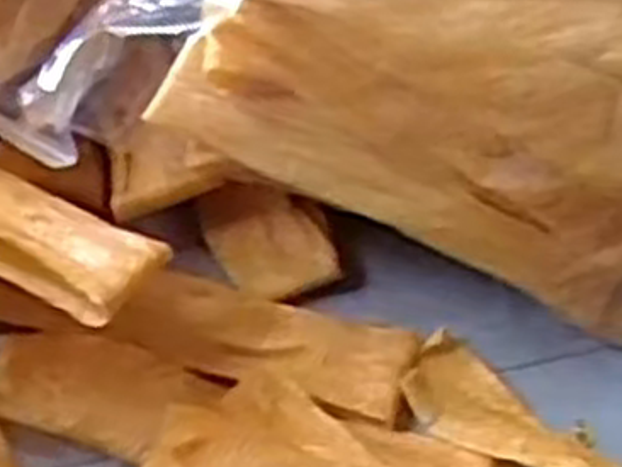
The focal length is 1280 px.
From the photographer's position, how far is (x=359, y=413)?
863mm

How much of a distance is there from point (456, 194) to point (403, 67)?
9.3 cm

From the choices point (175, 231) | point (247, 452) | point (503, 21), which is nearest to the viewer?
point (247, 452)

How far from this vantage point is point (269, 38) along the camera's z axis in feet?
2.763

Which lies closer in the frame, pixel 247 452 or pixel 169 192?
pixel 247 452

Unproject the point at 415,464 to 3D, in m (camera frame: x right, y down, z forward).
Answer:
(0.068, 0.151, 0.835)

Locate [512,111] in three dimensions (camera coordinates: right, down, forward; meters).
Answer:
(0.135, -0.082, 0.848)

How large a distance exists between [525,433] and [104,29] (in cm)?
39.4

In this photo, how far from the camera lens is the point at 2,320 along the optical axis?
887mm

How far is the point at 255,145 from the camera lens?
2.847ft

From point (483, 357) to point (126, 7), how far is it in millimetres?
354

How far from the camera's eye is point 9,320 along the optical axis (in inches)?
34.84

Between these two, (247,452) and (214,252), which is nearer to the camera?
(247,452)

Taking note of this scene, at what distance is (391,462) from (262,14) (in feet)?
1.003

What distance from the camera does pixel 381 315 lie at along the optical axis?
0.940 meters

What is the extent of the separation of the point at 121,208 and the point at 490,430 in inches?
12.32

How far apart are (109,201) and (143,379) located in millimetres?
144

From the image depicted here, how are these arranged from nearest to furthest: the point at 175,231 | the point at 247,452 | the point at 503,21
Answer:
the point at 247,452, the point at 503,21, the point at 175,231

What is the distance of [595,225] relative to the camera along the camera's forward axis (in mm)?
855

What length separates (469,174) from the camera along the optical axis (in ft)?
2.799

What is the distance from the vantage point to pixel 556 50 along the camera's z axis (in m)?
0.871

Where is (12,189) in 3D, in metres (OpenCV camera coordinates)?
(-0.205, -0.031, 0.888)

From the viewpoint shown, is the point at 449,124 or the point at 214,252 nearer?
the point at 449,124
